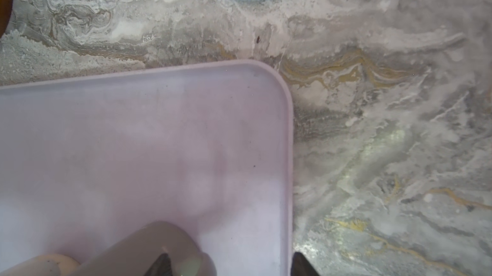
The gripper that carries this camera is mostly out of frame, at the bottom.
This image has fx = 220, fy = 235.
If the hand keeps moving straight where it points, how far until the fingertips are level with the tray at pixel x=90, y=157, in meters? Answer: 0.119 meters
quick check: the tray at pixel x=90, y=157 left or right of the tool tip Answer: left
